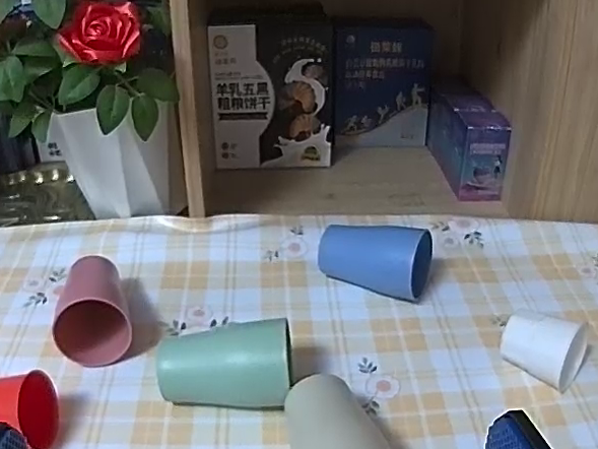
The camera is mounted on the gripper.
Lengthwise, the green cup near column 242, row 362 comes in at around 11 cm.
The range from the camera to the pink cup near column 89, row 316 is 58 cm.
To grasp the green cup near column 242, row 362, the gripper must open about 6 cm.
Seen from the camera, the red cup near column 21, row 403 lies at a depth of 45 cm.
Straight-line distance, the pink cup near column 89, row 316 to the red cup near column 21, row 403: 14 cm.
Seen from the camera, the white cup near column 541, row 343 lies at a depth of 49 cm.
